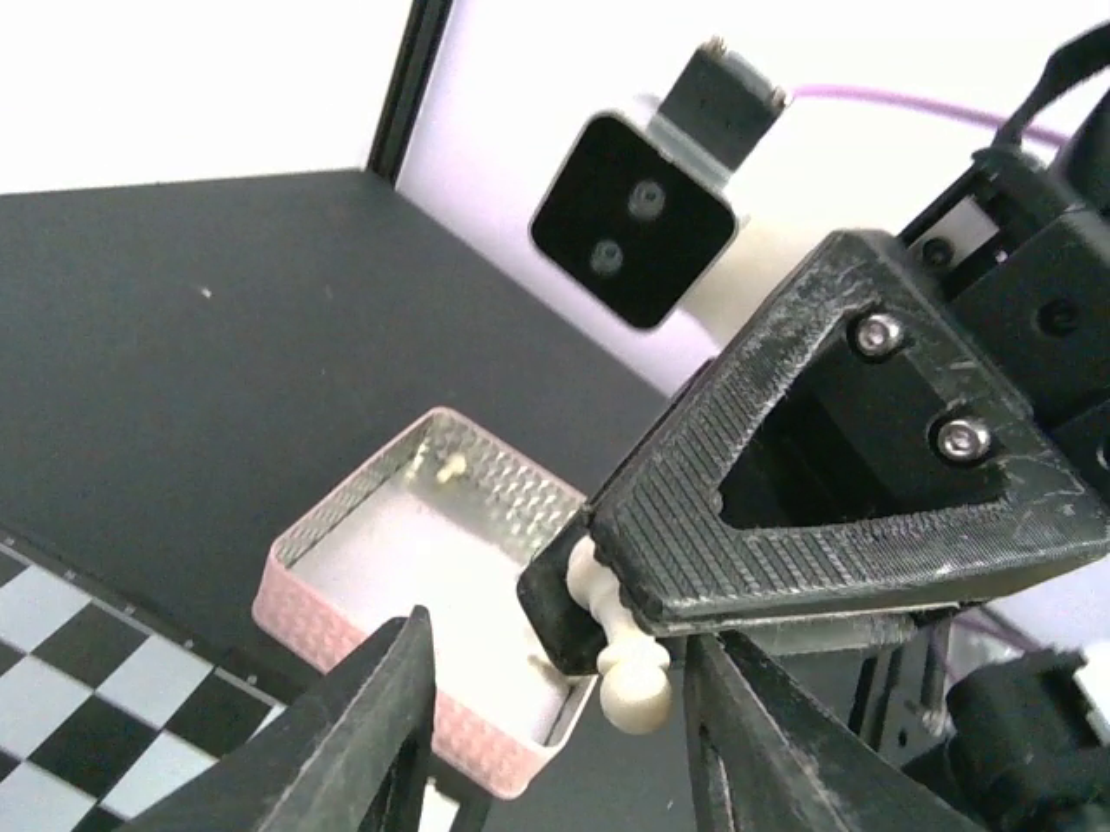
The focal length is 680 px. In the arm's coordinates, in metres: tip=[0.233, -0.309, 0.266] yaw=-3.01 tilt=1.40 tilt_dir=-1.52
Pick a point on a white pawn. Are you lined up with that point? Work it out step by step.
White pawn: at (633, 663)
Where the gripper would land if lowered straight down: (561, 654)
Error right in the picture ≈ 0.002 m
Error up in the picture ≈ -0.011 m
Picture right, in the arm's axes = (cos(yaw), sin(yaw)) = (cos(-3.01), sin(-3.01)) = (-0.991, -0.131)
Picture up, in the arm's axes = (-sin(yaw), cos(yaw)) = (0.131, -0.991)
Move = error right * picture right + error up * picture up = 0.002 * (-0.991, -0.131) + (-0.011) * (0.131, -0.991) = (-0.003, 0.011) m
New position = tip + move = (0.233, -0.309) + (-0.003, 0.011) = (0.230, -0.298) m
Distance to move = sqrt((-0.003)^2 + 0.011^2) = 0.011 m
Lined up (within 0.02 m)? 0.011 < 0.02, so yes
